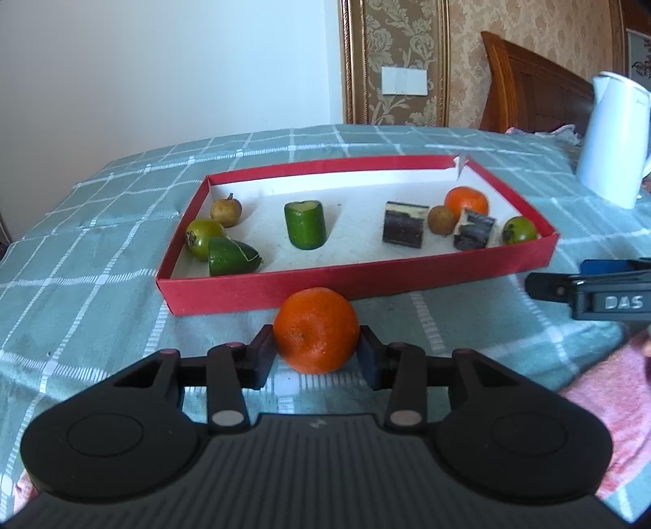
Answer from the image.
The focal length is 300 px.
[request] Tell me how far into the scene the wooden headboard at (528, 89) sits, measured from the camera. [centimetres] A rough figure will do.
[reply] 89 cm
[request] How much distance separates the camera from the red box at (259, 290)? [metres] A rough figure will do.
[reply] 0.18 m
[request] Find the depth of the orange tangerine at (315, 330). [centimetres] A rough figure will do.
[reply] 13 cm
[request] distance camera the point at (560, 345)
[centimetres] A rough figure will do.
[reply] 15 cm
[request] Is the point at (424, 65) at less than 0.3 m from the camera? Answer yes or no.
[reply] no
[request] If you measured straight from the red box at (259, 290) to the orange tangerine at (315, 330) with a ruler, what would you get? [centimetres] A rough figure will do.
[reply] 6 cm
